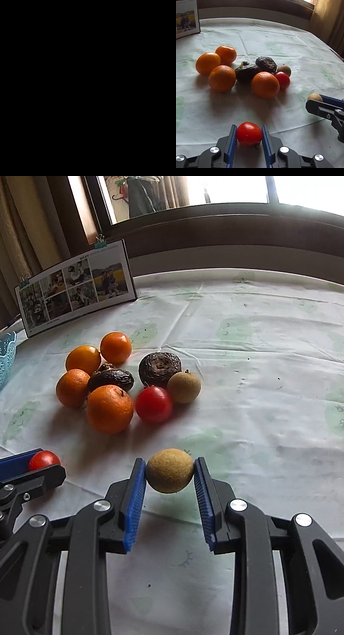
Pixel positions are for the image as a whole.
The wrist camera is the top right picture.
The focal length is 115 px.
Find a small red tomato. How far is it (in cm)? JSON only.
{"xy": [248, 135], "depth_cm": 10.7}
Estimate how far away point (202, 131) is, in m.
0.12
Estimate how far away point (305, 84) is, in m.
0.20
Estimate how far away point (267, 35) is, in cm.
34.4
